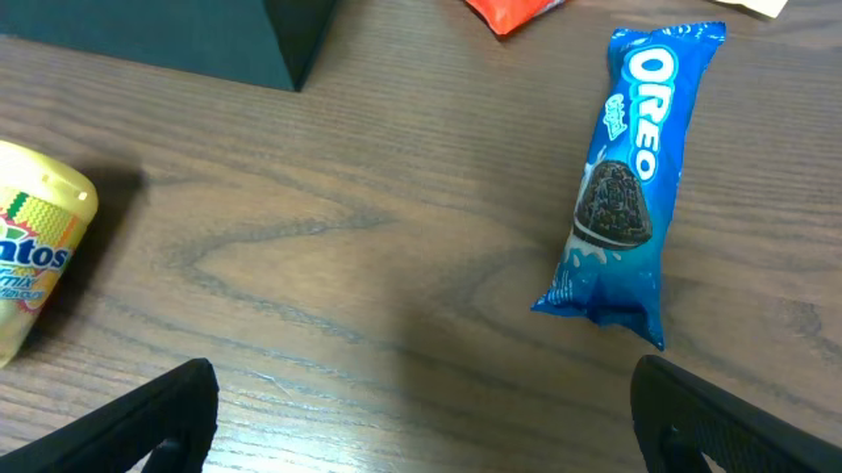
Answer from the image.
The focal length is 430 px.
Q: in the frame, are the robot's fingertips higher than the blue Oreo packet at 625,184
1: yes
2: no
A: 2
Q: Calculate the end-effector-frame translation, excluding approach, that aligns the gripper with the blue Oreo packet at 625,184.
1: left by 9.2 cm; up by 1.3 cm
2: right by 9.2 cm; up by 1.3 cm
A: 2
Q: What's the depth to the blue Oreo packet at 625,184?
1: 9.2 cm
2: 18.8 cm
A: 2
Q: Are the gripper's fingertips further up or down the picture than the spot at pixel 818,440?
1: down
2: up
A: 2
